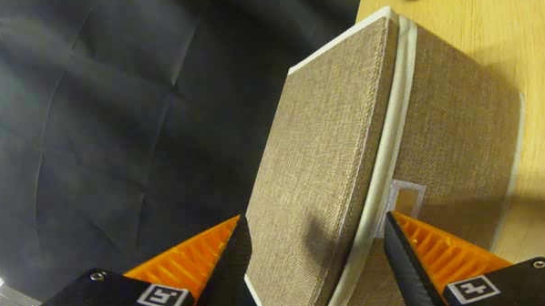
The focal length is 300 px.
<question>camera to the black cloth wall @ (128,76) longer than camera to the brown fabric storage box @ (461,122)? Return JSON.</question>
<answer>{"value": true}</answer>
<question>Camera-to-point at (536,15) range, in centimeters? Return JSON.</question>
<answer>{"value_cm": 18.9}</answer>
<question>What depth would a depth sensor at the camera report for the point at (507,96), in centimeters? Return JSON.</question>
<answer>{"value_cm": 19.3}</answer>
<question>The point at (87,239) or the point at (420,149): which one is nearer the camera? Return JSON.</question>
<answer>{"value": "point at (420,149)"}</answer>
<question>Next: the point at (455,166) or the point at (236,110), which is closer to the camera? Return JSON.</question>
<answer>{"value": "point at (455,166)"}</answer>
